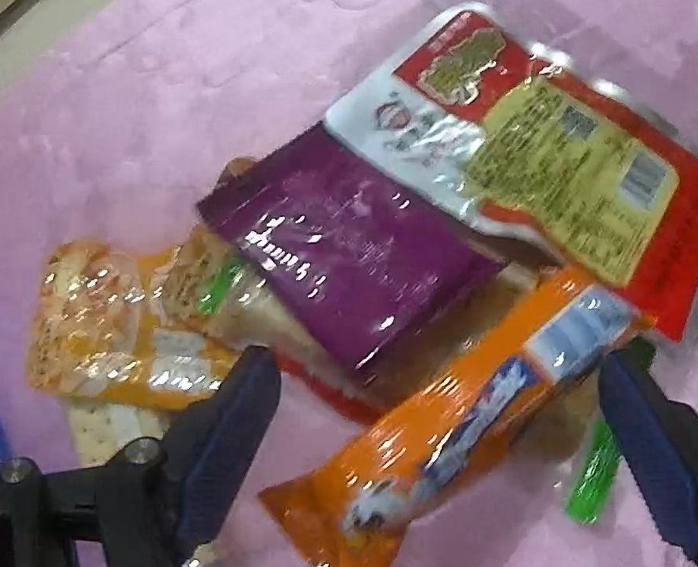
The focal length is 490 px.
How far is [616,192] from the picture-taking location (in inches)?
5.63

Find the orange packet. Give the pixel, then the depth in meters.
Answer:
(460, 418), 0.098 meters

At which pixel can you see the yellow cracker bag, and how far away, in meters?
[112, 323], 0.159 meters

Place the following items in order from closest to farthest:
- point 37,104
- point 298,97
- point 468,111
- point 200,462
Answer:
point 200,462, point 468,111, point 298,97, point 37,104

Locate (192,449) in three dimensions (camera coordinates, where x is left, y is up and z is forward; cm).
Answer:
(2.9, -3.0, 8.2)

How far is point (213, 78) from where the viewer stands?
194mm

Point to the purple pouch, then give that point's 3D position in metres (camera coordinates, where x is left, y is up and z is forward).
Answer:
[350, 242], at (0.000, 0.011, 0.135)

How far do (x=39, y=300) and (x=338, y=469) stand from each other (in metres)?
0.14

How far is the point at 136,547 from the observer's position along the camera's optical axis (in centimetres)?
5.9

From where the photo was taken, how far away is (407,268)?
0.13 m

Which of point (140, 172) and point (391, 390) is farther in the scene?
point (140, 172)

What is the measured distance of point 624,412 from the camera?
0.09 meters

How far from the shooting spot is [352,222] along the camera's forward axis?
0.451 ft

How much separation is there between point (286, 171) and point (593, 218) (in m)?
0.10

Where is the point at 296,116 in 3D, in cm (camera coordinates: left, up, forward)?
(2.2, 6.3, 17.9)

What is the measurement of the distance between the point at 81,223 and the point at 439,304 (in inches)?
6.26

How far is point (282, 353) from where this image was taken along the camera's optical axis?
6.02 inches

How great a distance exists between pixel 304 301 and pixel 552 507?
97 mm

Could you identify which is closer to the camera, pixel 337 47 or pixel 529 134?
pixel 529 134

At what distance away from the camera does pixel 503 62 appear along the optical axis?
0.16m

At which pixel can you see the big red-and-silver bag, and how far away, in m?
(555,163), 0.146 m
